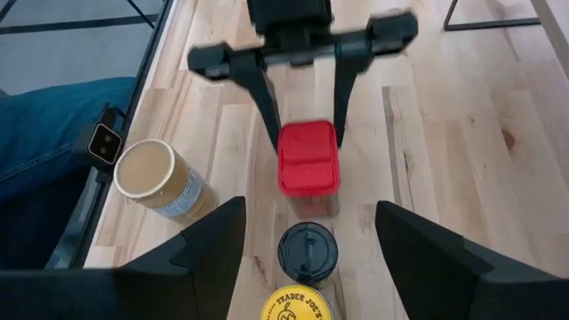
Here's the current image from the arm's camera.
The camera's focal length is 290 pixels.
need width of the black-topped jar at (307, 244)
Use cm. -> 4.3
